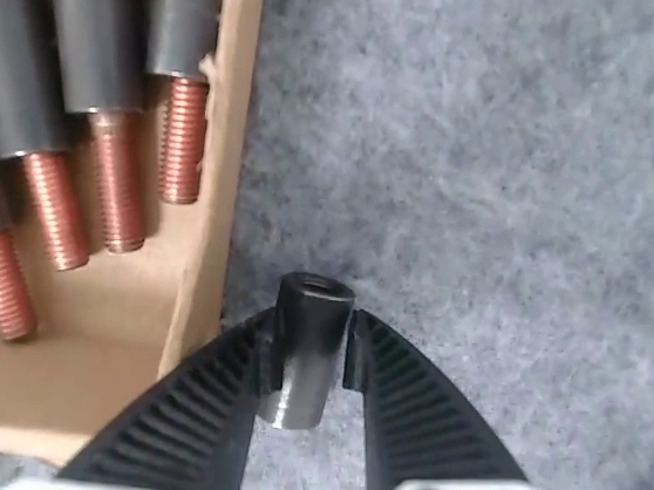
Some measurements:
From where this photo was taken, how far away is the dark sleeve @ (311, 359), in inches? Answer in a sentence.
Along the camera's viewing axis, the dark sleeve @ (311, 359) is 4.7 inches out.

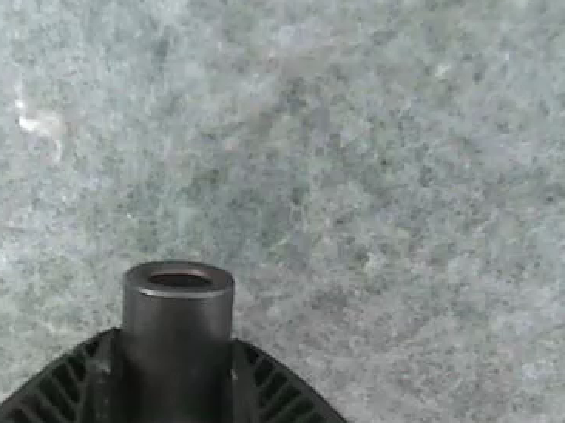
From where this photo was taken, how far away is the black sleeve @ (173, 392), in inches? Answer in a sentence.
Along the camera's viewing axis, the black sleeve @ (173, 392) is 4.5 inches out.

